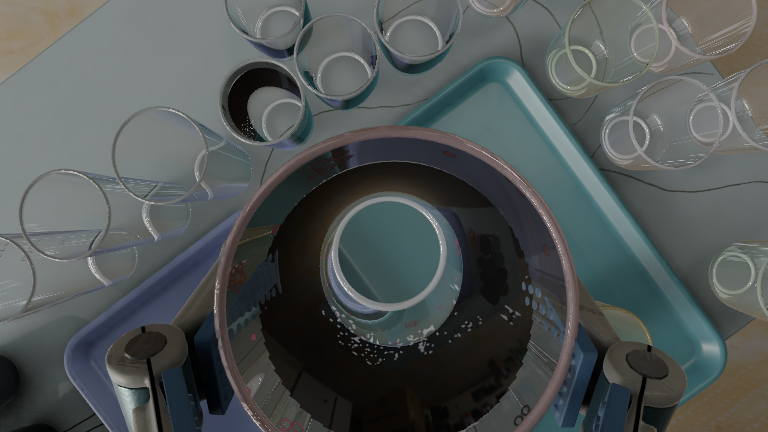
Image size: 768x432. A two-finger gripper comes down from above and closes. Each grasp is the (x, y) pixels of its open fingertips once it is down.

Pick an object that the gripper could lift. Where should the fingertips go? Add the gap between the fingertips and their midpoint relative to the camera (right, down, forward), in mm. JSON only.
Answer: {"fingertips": [[219, 82], [330, 100]], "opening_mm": 87, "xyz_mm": [-84, -97, 358]}

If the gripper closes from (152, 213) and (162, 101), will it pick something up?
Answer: No

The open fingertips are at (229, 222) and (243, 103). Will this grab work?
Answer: No

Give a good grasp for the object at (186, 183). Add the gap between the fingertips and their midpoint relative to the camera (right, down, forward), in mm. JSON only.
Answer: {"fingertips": [[185, 217], [196, 106]], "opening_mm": 80, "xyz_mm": [-138, -39, 331]}

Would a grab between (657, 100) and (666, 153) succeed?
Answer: No

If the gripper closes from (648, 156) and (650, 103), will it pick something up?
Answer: No

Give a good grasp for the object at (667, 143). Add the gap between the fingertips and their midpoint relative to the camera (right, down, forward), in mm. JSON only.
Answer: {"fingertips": [[650, 76], [674, 176]], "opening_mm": 83, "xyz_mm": [226, -73, 375]}

